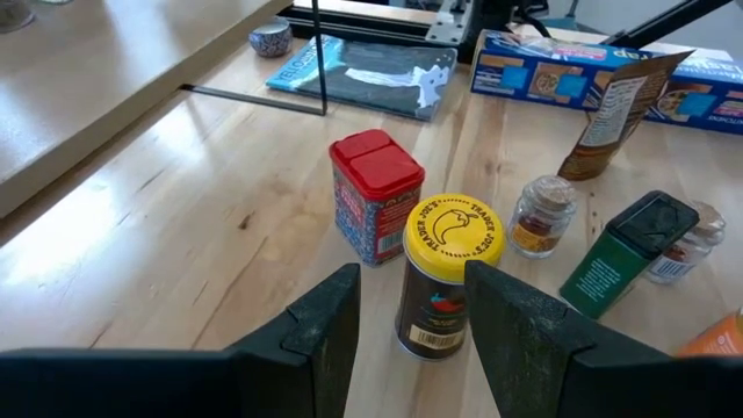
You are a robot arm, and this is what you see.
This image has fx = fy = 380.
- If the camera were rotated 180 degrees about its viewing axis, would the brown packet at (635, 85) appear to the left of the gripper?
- Yes.
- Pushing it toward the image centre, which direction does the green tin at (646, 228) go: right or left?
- Left.
